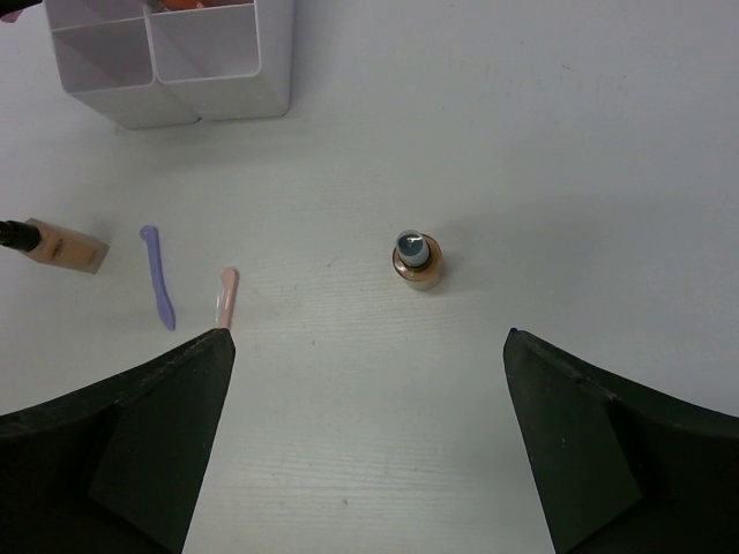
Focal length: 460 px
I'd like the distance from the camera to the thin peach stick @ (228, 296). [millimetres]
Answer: 413 mm
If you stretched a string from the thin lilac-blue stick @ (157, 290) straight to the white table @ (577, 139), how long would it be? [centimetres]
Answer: 39.6 cm
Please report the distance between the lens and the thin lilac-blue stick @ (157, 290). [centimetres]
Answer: 42.6 cm
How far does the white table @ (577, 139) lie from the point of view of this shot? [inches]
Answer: 14.7 in
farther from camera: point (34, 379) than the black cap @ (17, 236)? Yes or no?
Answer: yes
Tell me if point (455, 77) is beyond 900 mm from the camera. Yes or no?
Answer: no
